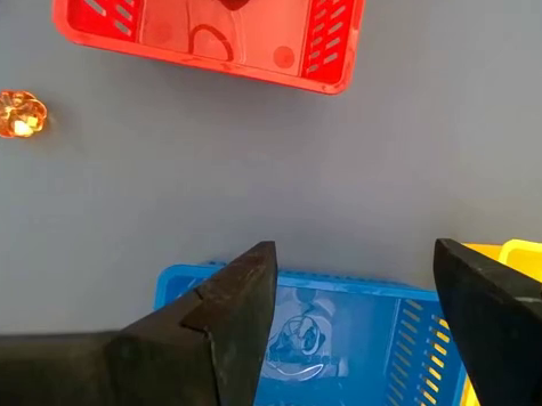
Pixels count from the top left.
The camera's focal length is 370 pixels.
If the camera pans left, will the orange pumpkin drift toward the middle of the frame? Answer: Yes
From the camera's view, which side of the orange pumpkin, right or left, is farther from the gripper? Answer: Left
